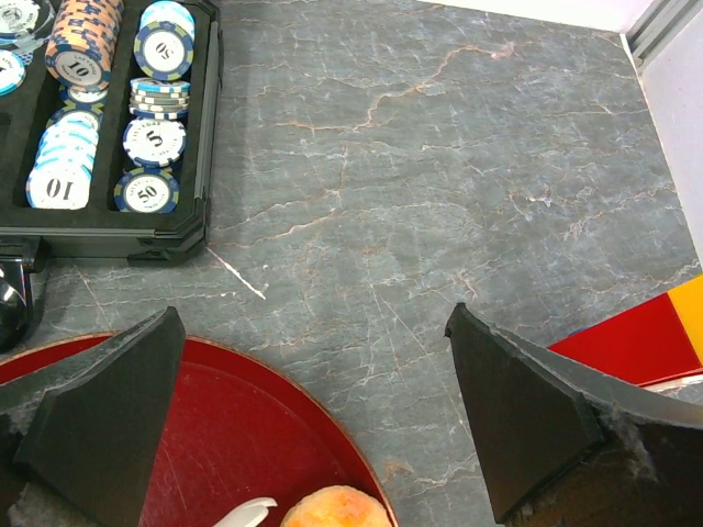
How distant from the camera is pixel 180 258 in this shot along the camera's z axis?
0.960 feet

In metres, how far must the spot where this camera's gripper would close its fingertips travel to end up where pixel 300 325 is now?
0.17

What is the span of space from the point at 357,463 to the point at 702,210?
1.341ft

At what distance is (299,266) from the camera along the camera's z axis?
1.090 feet

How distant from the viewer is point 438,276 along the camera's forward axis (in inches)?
13.77

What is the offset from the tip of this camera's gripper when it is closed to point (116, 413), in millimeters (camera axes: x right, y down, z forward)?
(-39, 15, -51)

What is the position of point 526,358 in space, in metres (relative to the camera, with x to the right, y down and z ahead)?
(0.037, 0.020, 0.102)

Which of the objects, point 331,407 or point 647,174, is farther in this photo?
point 647,174

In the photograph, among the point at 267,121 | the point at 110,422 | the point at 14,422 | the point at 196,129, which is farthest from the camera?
the point at 267,121

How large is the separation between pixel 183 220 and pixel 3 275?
0.341 feet

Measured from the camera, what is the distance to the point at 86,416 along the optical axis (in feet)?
0.28

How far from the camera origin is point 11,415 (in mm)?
65

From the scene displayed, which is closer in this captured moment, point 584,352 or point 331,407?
point 584,352

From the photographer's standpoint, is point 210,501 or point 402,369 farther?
point 402,369

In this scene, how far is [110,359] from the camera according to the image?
3.80 inches

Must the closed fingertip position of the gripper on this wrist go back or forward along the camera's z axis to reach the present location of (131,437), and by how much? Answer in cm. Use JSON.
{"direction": "back", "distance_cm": 4.4}

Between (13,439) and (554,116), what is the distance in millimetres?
471

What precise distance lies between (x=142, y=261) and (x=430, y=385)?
0.20 metres

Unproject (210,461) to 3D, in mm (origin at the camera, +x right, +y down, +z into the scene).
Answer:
(-81, 114, 266)

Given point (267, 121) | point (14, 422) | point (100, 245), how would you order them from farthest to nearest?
point (267, 121), point (100, 245), point (14, 422)

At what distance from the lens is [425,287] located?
344 mm

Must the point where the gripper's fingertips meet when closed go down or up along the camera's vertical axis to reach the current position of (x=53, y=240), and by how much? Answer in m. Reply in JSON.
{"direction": "up", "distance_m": 0.030}

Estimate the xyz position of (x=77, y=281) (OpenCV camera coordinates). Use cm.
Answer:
(-17.9, 1.2, 29.8)

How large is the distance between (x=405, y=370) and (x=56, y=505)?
256 millimetres

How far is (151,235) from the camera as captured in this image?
0.27 metres

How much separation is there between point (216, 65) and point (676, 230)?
15.59 inches

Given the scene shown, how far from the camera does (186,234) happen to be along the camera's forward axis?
0.27 metres
